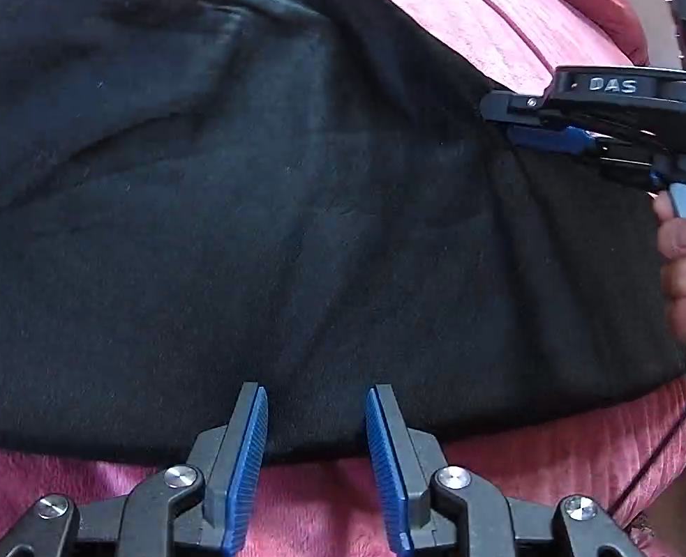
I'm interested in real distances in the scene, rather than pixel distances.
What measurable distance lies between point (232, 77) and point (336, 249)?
8.5 centimetres

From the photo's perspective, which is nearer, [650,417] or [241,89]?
[241,89]

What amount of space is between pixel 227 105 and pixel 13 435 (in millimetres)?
139

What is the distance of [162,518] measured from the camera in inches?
2.37

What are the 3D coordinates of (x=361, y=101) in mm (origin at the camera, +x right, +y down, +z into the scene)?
(10, -83, 190)

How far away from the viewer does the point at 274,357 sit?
132 mm

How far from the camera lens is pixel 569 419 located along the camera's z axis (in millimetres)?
199

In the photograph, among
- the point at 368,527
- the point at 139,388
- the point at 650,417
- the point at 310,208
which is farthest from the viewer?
the point at 650,417

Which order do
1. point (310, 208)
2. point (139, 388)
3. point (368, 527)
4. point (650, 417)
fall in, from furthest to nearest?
point (650, 417) → point (310, 208) → point (368, 527) → point (139, 388)

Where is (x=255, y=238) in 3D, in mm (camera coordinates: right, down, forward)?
(-29, -13, 141)

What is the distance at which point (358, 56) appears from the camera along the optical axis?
0.637ft

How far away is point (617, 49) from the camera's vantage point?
1.022m

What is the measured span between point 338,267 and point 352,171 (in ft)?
0.149

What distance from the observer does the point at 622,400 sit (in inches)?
8.71

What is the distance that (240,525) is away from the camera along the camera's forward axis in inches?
2.82

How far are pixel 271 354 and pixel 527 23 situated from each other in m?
0.577

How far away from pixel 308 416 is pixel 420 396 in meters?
0.044

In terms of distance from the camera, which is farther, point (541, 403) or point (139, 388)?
point (541, 403)

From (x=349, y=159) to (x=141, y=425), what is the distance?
129 millimetres

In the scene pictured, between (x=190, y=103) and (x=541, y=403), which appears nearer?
(x=190, y=103)

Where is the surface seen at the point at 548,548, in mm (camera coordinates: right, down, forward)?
(40, 51, 63)

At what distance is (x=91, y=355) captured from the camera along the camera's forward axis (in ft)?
0.342

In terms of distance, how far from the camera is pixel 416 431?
9.5 centimetres
